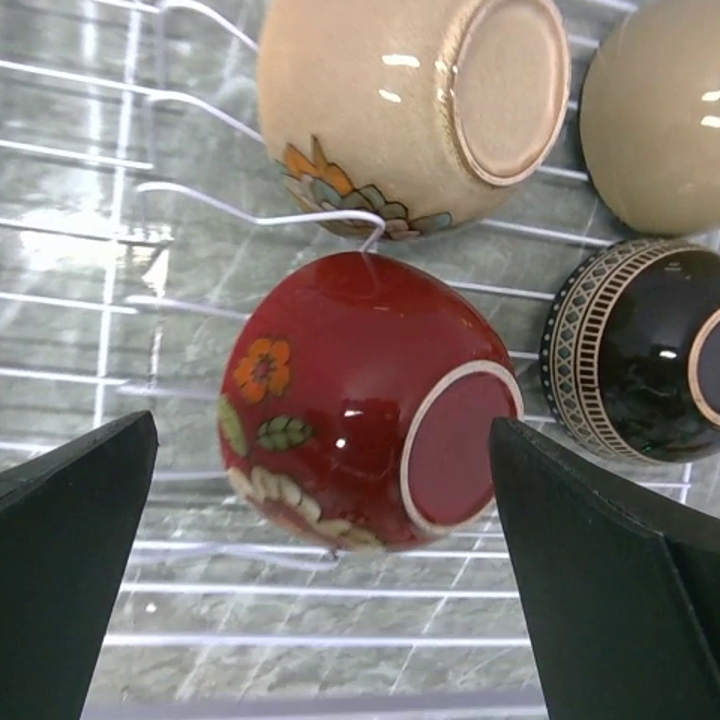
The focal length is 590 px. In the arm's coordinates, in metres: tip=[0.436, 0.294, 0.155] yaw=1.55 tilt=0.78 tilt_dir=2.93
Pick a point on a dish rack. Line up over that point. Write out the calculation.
Dish rack: pixel (164, 231)
Where the gripper would land: (304, 406)
Error right in the image ≈ -0.051 m
Error up in the image ≈ 0.062 m
Image right, in the arm's axes = (cos(yaw), sin(yaw)) = (cos(1.55), sin(1.55)) = (0.021, 1.000)
Image up, in the arm's axes = (-sin(yaw), cos(yaw)) = (-1.000, 0.021)
Move = error right × image right + error up × image up = -0.051 × (0.021, 1.000) + 0.062 × (-1.000, 0.021) = (-0.063, -0.050) m
New position = tip + move = (0.436, 0.294) + (-0.063, -0.050) = (0.373, 0.244) m
Distance to move = √((-0.063)² + (-0.050)²) = 0.080 m
Lined up already (within 0.02 m)? 0.080 ≥ 0.02, so no
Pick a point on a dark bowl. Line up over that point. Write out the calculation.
Dark bowl: pixel (666, 359)
Where the gripper would land: (304, 406)
Error right in the image ≈ 0.152 m
Error up in the image ≈ 0.008 m
Image right, in the arm's axes = (cos(yaw), sin(yaw)) = (cos(1.55), sin(1.55)) = (0.021, 1.000)
Image up, in the arm's axes = (-sin(yaw), cos(yaw)) = (-1.000, 0.021)
Move = error right × image right + error up × image up = 0.152 × (0.021, 1.000) + 0.008 × (-1.000, 0.021) = (-0.005, 0.152) m
New position = tip + move = (0.436, 0.294) + (-0.005, 0.152) = (0.431, 0.446) m
Distance to move = √((-0.005)² + 0.152²) = 0.152 m
Lined up already (within 0.02 m)? 0.152 ≥ 0.02, so no
